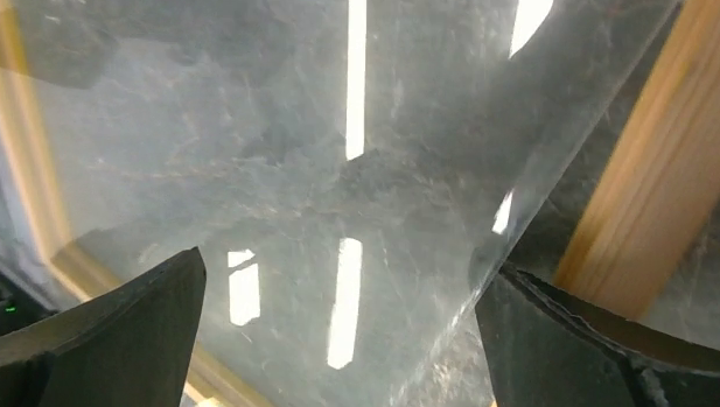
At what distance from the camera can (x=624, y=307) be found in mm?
127

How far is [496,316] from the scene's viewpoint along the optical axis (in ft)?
0.42

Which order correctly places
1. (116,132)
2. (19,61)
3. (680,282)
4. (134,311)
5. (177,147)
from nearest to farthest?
(134,311), (680,282), (177,147), (116,132), (19,61)

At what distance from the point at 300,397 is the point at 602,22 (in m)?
0.22

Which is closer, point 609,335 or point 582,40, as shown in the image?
point 609,335

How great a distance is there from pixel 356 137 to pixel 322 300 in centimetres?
8.0

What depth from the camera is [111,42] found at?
0.721ft

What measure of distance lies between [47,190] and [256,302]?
192 millimetres

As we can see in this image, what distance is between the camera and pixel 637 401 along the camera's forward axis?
0.223 feet

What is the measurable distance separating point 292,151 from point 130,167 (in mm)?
122

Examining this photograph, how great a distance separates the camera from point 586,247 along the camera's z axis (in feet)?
0.41

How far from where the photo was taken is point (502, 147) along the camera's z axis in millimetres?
134

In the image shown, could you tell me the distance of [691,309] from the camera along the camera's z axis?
4.89 inches

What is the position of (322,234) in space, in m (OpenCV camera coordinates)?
(-0.014, 0.012, 0.192)

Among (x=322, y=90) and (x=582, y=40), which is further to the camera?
(x=322, y=90)

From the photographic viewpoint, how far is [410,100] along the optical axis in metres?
0.14

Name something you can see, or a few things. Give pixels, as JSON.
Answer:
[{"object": "clear sheet", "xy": [258, 132]}]

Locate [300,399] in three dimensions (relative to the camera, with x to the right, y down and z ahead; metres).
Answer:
(-0.031, 0.101, 0.257)
